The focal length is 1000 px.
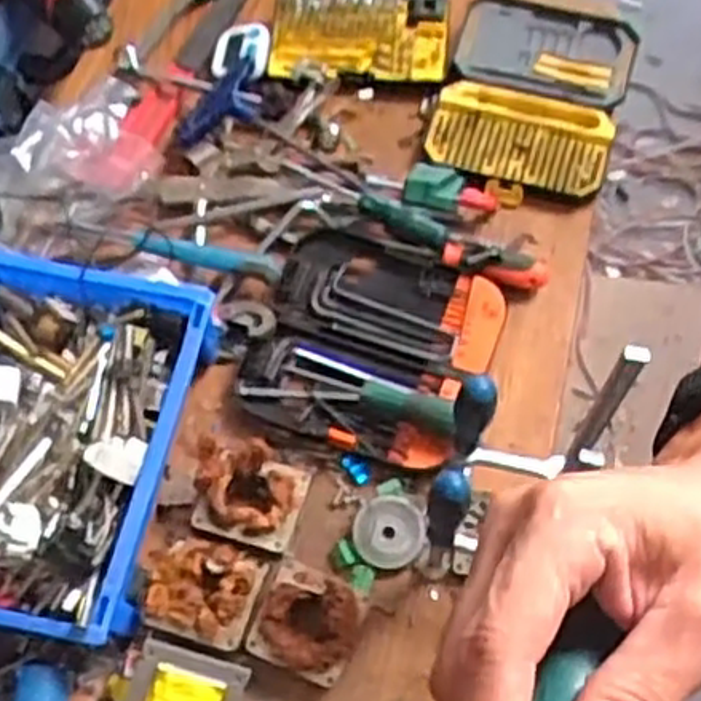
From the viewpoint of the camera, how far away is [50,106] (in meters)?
1.060

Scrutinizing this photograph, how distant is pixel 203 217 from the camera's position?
3.444 ft

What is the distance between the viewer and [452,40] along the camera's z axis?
3.708ft

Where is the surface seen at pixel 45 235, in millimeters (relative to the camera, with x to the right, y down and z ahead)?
(-302, -114, 1023)

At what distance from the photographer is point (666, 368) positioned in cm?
170.4

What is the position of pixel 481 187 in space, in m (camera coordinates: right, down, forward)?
(0.136, -0.169, 1.047)

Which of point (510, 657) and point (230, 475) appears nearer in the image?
point (510, 657)

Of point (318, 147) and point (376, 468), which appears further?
point (318, 147)

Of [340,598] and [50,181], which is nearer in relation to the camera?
[340,598]

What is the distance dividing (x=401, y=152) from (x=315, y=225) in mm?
138

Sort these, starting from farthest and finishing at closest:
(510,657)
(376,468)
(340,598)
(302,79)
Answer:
(302,79), (376,468), (340,598), (510,657)

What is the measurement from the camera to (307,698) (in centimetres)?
83.3

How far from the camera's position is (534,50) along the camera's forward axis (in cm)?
112.2

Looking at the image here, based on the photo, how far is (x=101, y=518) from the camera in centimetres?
85.2

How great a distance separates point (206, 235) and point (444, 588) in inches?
17.10

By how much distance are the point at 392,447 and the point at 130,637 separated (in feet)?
0.909

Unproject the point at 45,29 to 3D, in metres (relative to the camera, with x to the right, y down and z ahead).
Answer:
(-0.312, -0.329, 1.067)

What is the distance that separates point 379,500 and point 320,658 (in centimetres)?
15.0

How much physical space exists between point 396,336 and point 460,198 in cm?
17.4

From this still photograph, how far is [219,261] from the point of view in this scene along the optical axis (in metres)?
1.000

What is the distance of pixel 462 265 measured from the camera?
3.228 feet

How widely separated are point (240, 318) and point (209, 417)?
9.9 cm

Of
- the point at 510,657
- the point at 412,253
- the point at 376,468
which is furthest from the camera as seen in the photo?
the point at 412,253
